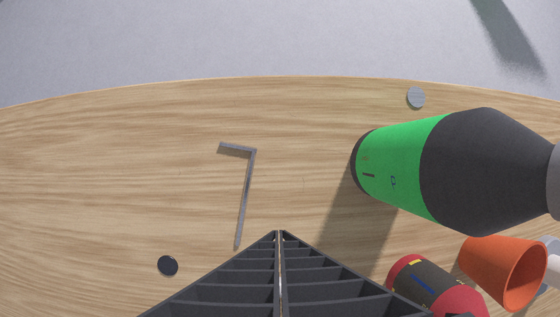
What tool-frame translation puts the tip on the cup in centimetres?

right by 19.3, down by 5.1 and forward by 1.7

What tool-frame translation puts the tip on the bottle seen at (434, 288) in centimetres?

right by 11.9, down by 5.7 and forward by 1.4

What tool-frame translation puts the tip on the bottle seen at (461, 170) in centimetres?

right by 7.4, up by 4.2 and back by 5.9

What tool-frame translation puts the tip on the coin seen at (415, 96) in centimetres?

right by 12.9, up by 9.7 and forward by 8.4

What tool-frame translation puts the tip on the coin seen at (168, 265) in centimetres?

left by 10.0, down by 5.8 and forward by 6.7

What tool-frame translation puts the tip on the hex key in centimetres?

left by 2.6, up by 1.7 and forward by 7.1

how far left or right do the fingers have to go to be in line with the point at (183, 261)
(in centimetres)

left by 8.5

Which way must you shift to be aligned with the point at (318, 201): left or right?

right

